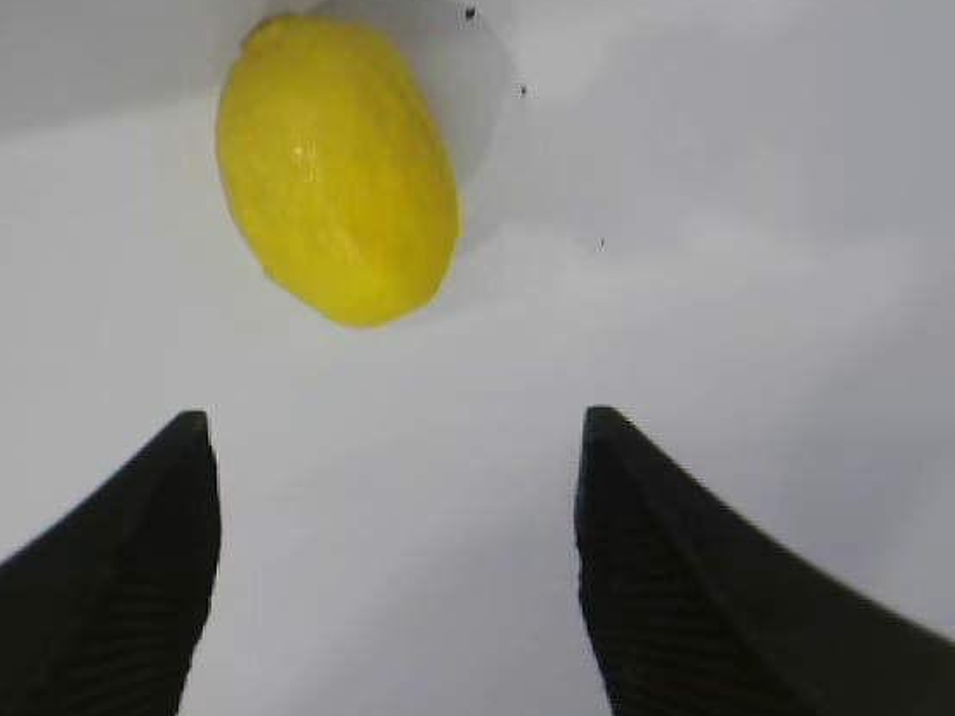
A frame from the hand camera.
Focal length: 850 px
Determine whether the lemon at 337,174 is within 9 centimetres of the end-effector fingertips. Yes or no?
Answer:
yes
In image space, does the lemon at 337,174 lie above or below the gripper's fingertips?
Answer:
above
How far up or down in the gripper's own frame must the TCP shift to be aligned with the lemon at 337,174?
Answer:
up: 2.4 centimetres
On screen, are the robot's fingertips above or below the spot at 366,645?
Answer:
above
